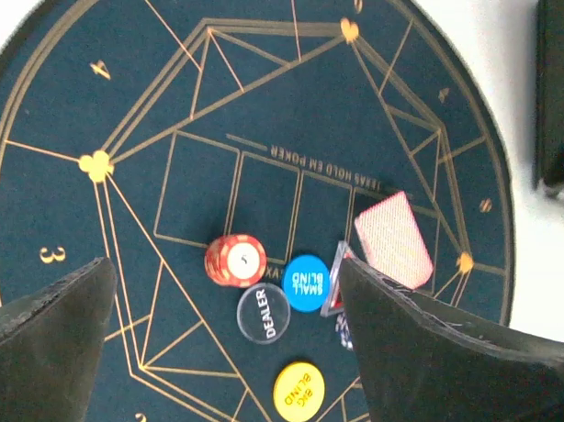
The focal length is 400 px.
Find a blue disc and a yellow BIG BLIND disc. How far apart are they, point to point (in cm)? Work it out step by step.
Blue disc: at (306, 272), depth: about 36.1 cm
Yellow BIG BLIND disc: at (298, 390), depth: about 34.9 cm
Offset across the image: about 10.3 cm
Depth offset = 36.1 - 34.9 = 1.2 cm
Distance = sqrt(offset across the image^2 + depth offset^2) = sqrt(10.3^2 + 1.2^2) = 10.4 cm
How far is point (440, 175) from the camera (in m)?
0.45
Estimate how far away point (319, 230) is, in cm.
37.7
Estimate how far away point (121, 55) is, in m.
0.32
